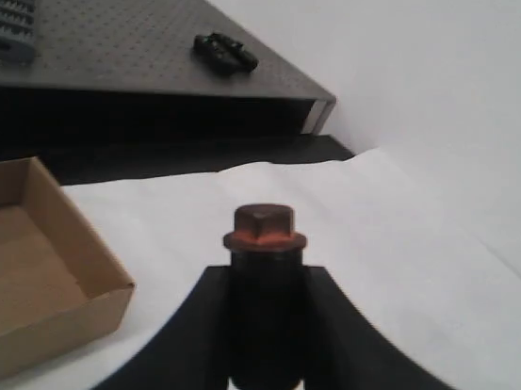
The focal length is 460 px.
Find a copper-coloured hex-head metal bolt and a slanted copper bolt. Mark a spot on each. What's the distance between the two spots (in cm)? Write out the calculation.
Copper-coloured hex-head metal bolt: pixel (263, 224), depth ≈ 10.6 cm
Slanted copper bolt: pixel (265, 245), depth ≈ 10.4 cm
Gap in the image plane ≈ 0.4 cm
Depth gap = 10.6 - 10.4 = 0.2 cm
Straight-line distance = √(gap in the image plane² + depth gap²) = √(0.4² + 0.2²) = 0.4 cm
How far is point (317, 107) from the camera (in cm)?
83.9
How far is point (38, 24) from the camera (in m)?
0.538
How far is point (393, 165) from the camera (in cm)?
80.4
